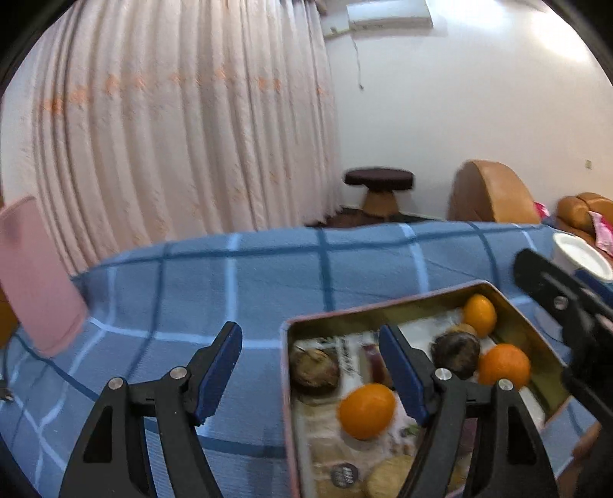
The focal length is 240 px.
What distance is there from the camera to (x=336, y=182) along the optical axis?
2.336m

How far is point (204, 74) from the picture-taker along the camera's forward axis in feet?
2.805

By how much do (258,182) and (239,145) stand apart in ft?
0.878

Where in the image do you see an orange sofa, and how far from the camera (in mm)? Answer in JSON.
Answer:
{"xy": [494, 191], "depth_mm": 831}

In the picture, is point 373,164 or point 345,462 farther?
point 373,164

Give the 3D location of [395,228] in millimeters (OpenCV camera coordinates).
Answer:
(105, -43, 270)

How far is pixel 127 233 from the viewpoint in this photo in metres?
0.776

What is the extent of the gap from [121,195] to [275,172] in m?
1.050

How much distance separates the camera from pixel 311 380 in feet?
0.495

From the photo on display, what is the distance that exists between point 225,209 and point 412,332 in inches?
50.20

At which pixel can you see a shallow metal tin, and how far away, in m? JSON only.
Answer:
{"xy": [383, 306], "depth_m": 0.179}

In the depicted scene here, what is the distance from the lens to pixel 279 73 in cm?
129.7

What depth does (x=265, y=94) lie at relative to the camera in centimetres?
125.4

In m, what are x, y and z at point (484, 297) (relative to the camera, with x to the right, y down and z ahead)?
(0.169, 0.032, 0.179)

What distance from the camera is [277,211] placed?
5.429 feet

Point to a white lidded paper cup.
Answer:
(582,254)

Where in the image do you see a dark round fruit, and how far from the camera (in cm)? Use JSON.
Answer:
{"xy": [455, 353], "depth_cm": 14.0}

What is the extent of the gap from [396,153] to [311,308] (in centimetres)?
231.6

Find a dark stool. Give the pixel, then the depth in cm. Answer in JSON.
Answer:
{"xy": [379, 188], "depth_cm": 180.5}

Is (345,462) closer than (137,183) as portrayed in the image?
Yes

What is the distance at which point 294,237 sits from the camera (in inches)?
10.62

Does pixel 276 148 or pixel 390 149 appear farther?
pixel 390 149
